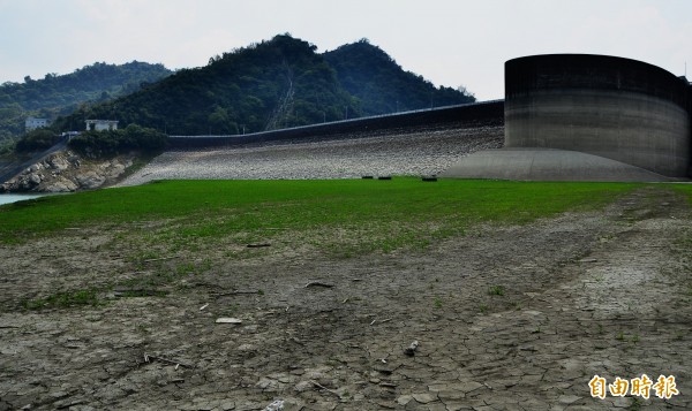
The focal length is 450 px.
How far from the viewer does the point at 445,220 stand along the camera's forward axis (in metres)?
13.5

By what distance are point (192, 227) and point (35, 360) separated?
909 cm

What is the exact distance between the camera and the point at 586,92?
47.8 metres

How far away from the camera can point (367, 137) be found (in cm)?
6756

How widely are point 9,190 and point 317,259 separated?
9277 cm

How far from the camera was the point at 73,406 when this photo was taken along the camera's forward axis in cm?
308

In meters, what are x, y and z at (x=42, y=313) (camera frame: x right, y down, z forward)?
(-3.45, 1.23, 5.11)

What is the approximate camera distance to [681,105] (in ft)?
190

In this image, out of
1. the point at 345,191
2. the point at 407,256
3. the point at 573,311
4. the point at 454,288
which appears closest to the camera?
the point at 573,311

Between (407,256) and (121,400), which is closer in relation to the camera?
(121,400)

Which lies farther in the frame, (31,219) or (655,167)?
(655,167)

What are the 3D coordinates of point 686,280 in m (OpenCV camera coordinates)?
(4.52, 0.99, 5.95)

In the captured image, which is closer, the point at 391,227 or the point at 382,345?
the point at 382,345

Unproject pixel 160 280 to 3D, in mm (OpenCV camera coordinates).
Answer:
(-2755, 1116, 6688)

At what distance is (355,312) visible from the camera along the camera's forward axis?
511 cm

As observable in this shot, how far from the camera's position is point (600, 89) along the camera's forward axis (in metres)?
47.9

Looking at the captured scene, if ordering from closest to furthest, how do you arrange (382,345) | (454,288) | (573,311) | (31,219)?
(382,345) < (573,311) < (454,288) < (31,219)

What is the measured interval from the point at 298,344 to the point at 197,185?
3472cm

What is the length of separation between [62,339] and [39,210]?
16.7 m

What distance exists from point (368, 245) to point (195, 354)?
5789 mm

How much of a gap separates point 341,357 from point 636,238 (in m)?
8.43

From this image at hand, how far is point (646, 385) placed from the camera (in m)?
3.11

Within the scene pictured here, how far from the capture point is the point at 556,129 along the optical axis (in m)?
48.2
